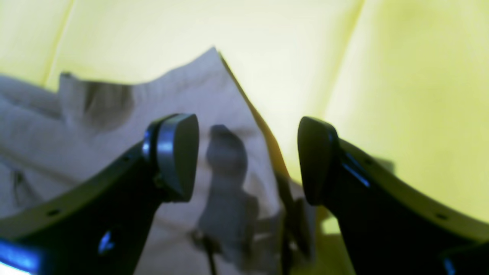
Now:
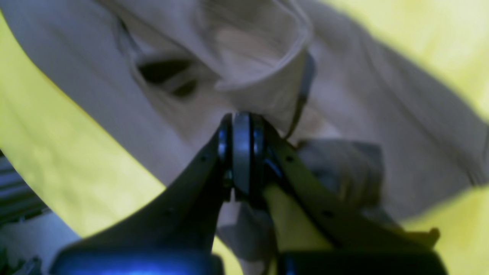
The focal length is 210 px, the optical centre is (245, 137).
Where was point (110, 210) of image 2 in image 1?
out of view
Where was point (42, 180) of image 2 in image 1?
out of view
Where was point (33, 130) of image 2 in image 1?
out of view
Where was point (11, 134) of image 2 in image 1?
out of view
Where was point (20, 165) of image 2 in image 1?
out of view
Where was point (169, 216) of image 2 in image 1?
on the gripper
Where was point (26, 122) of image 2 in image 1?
out of view
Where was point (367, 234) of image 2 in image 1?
on the gripper
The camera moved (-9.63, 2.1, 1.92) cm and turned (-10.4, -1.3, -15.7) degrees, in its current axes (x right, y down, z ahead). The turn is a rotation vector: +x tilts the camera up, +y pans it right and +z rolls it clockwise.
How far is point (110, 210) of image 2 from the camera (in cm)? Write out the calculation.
Match in image 1: out of view, so can't triangulate
Depth: about 21.3 cm
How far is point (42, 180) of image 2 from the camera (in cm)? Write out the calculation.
Match in image 1: out of view, so can't triangulate
Depth: about 22.5 cm
